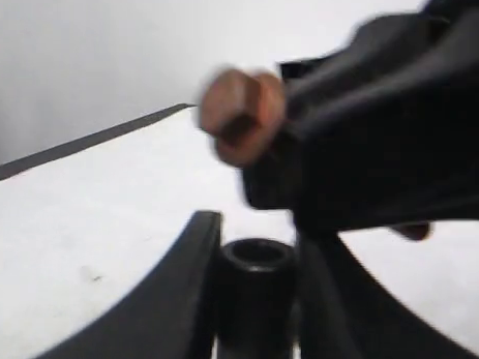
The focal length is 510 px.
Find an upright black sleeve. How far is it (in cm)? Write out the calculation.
Position in the image: (255, 295)
Endpoints: (217, 310), (295, 310)
Apparent span = 295 − 217 = 78 px
True span ≈ 1.6 cm
Depth = focal length × true span / apparent span = 510 × 1.6 / 78 = 10.5 cm
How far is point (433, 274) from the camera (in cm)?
40.5
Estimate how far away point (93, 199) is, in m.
0.519
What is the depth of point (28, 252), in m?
0.430
